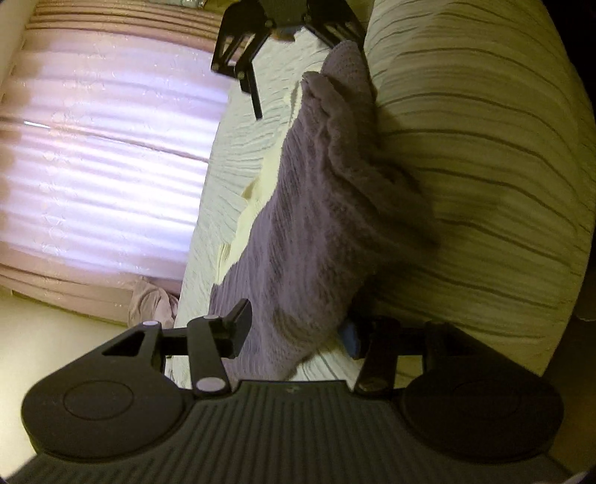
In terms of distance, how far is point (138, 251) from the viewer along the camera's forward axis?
66.43 inches

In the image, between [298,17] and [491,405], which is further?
[298,17]

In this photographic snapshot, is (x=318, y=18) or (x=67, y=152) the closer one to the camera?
(x=318, y=18)

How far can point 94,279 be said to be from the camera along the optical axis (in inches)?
62.36

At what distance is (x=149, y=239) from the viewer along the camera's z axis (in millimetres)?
1699

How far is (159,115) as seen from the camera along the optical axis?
1.46m

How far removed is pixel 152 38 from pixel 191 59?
29.8 centimetres

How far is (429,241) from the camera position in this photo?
0.11 meters

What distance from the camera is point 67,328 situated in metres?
1.43

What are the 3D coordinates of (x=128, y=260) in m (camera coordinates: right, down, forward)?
(-1.128, 0.182, 1.672)

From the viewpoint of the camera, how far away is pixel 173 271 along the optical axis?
5.909ft

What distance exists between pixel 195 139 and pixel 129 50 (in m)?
0.77

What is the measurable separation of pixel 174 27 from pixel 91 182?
3.622 feet

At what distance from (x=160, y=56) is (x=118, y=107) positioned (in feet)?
1.34

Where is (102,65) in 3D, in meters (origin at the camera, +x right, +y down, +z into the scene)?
(-1.158, -1.036, 1.153)

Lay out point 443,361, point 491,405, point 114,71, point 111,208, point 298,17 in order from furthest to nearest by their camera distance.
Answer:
point 111,208, point 114,71, point 298,17, point 443,361, point 491,405

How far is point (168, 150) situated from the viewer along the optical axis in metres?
1.57

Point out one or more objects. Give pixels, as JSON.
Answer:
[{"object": "purple knit sweater", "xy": [317, 208]}, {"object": "bed", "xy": [484, 148]}]
